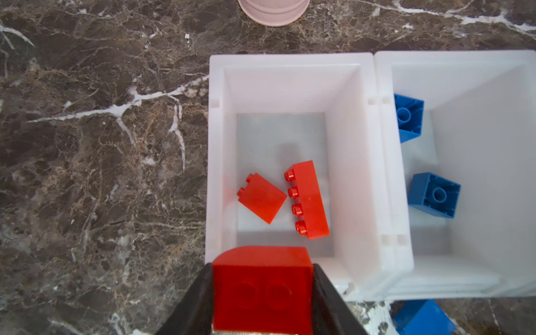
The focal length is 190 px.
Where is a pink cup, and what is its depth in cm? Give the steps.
Pixel: (274, 13)
Edge pixels: (245, 13), (303, 13)
Apparent span = 303 - 245 = 58 px
Real span ≈ 6.9 cm
Depth = focal length * real span / apparent span = 190 * 6.9 / 58 = 22.6 cm
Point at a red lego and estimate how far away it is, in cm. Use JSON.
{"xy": [311, 226], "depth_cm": 16.5}
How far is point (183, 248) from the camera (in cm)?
19.5
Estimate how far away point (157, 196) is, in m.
0.202
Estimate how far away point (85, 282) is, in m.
0.190
